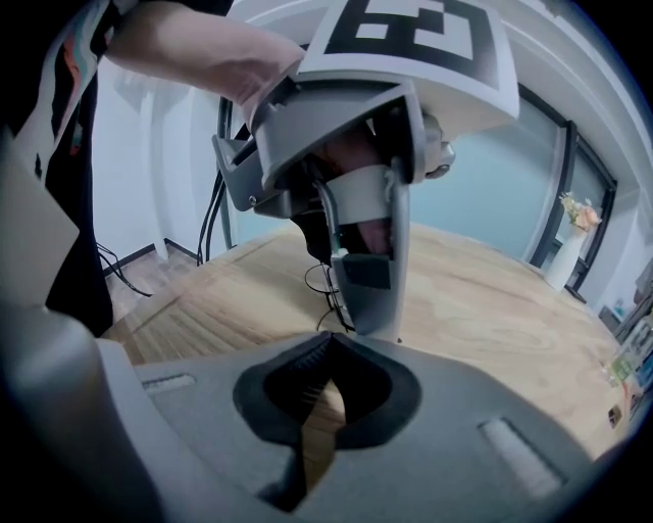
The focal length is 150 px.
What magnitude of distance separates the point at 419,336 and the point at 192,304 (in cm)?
22.0

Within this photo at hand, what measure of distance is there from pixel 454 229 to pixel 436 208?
18.4cm

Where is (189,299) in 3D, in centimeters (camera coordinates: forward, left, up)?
(12.6, 14.5, -4.3)

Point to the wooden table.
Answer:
(480,306)

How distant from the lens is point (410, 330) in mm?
125

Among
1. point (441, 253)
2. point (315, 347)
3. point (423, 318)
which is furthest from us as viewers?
point (441, 253)

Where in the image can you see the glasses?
[322,278]

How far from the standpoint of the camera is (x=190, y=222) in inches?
53.86

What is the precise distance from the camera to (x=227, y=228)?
1.39 metres

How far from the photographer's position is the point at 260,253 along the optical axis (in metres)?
0.22

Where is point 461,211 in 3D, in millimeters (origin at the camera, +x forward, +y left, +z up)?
(754, -814, 284)

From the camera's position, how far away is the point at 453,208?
0.77m

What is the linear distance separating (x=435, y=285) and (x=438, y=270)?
0.194ft

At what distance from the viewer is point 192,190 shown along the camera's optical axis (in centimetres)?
118.0

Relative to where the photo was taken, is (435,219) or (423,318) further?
(435,219)

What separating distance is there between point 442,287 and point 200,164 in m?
1.80

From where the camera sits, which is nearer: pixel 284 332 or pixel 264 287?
pixel 284 332

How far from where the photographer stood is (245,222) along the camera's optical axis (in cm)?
133.7

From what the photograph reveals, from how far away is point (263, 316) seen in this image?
12.9 centimetres
